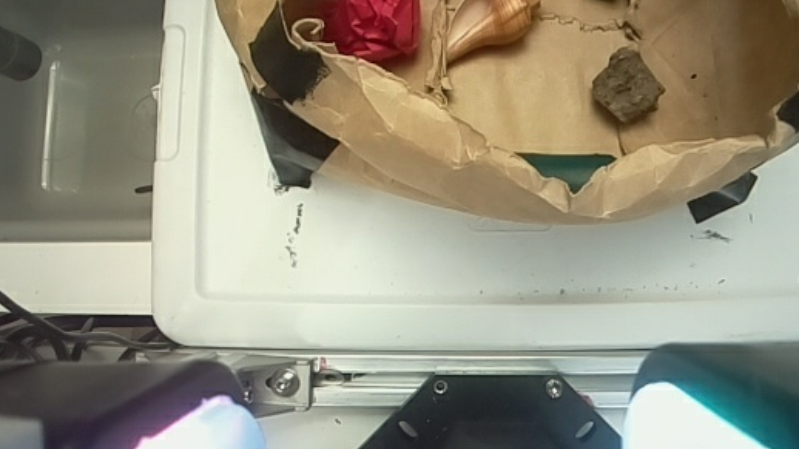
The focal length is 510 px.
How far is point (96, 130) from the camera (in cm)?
36.3
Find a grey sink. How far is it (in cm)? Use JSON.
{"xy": [48, 128], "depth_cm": 36.3}
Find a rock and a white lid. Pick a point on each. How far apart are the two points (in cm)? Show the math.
Rock: at (627, 85), depth ~ 26.8 cm
White lid: at (495, 284), depth ~ 29.0 cm
Difference across the image ~ 12.8 cm
Depth difference = 29.0 - 26.8 = 2.2 cm
Straight-line distance = sqrt(difference across the image**2 + depth difference**2) = sqrt(12.8**2 + 2.2**2) = 13.0 cm
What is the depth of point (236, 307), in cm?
29.5
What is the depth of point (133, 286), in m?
0.319
